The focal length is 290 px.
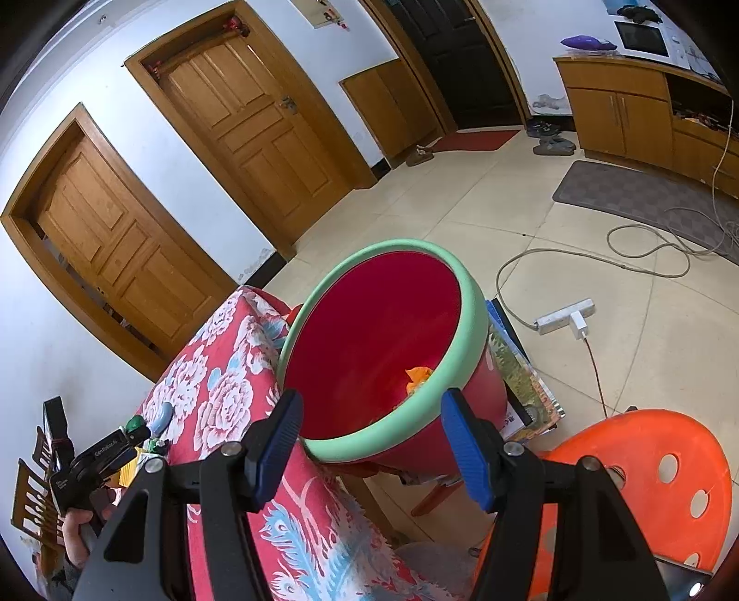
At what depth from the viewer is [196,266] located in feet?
5.635

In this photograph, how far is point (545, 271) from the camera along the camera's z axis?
802mm

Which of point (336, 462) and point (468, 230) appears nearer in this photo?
point (336, 462)

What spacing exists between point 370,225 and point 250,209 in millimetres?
812

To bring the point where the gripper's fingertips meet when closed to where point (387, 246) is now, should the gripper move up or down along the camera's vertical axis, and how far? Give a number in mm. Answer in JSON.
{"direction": "up", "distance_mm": 123}

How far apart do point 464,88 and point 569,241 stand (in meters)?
1.924

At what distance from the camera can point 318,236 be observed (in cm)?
195.3

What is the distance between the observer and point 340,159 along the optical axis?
6.651 ft

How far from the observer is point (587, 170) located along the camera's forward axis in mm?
957

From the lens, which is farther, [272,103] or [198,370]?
[272,103]

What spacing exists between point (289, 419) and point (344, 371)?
318 millimetres

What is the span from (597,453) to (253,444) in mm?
257

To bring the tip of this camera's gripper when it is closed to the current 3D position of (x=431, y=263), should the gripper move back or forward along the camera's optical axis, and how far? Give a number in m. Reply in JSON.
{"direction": "forward", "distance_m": 0.165}

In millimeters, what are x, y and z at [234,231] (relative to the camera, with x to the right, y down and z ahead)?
(-896, -588, 1650)

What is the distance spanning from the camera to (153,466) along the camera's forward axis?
2.24 inches

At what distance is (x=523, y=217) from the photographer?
101.1 cm

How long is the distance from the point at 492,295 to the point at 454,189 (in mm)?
869

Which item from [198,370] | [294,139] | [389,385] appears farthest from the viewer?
[294,139]

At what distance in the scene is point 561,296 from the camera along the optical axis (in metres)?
0.716

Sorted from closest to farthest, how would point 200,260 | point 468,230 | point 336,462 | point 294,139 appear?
point 336,462 < point 468,230 < point 200,260 < point 294,139

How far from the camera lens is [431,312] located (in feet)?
1.250

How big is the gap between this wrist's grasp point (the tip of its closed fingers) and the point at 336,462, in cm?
9.5

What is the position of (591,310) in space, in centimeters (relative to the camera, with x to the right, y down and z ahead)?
(61.2, -2.9, 61.3)

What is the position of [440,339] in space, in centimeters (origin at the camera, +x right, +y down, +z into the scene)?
(10.6, 2.8, 42.4)

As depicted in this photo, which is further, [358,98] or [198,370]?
[358,98]

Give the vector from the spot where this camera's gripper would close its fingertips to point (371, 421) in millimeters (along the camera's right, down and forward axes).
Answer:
(0, 117, 288)

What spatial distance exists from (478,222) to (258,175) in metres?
1.578
